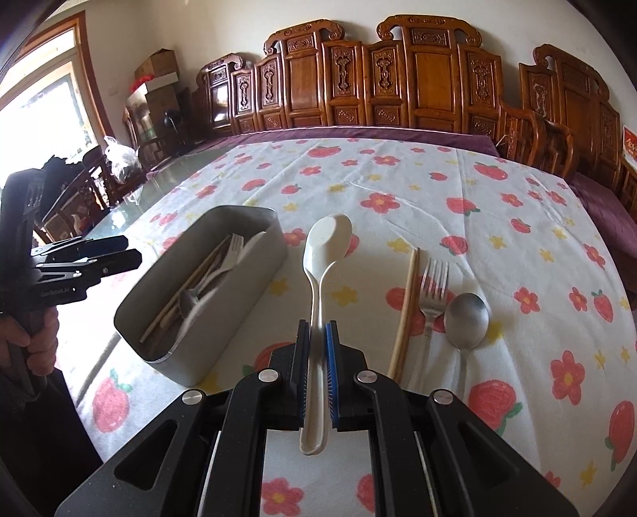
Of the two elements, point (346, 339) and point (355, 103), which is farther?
point (355, 103)

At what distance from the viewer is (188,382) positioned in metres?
0.18

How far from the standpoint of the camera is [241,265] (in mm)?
219

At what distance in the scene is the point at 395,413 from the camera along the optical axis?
0.201 ft

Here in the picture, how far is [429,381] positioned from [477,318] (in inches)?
2.86

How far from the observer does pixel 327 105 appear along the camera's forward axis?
1.13 meters

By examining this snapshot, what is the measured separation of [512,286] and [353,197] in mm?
262

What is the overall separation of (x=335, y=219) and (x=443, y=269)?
0.506 ft

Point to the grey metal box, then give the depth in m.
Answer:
(239,314), 0.228 m

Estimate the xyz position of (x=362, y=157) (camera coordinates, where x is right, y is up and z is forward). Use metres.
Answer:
(0.098, 0.237, 0.482)

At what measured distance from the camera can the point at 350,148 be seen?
53.7cm

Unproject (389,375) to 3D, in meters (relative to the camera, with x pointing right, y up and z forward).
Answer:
(0.057, -0.084, 0.174)

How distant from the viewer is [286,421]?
0.07 metres

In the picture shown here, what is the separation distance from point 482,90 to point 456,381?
1.26 metres

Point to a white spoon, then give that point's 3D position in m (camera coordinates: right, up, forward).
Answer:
(322,257), at (0.003, 0.006, 0.143)

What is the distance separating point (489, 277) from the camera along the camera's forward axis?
0.722 feet

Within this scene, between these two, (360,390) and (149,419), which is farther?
(149,419)

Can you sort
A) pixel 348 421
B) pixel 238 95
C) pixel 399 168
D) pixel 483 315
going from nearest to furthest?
pixel 348 421 < pixel 483 315 < pixel 399 168 < pixel 238 95

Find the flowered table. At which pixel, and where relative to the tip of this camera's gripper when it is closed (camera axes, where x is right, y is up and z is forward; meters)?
(458, 191), offset (0.234, 0.165, 0.215)

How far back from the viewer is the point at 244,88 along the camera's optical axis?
49.96 inches
